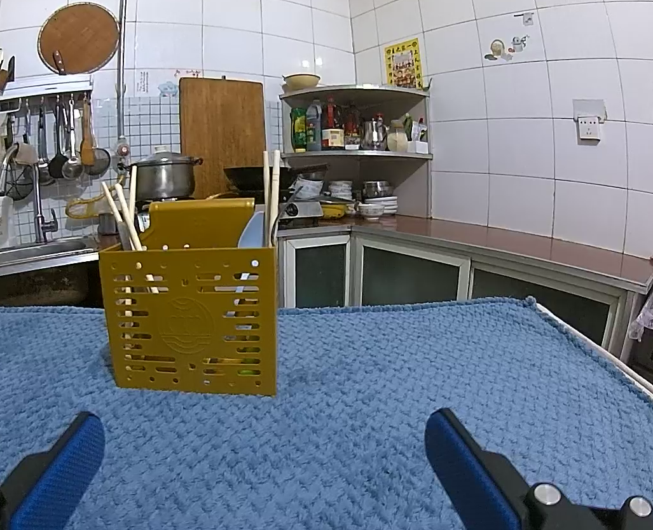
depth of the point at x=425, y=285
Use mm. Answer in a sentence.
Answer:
I'd estimate 1298 millimeters.
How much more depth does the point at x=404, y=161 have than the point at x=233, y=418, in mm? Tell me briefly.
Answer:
Around 1697 millimeters deeper.
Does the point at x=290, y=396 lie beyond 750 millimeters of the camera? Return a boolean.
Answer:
False
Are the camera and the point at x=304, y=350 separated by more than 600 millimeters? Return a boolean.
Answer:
False
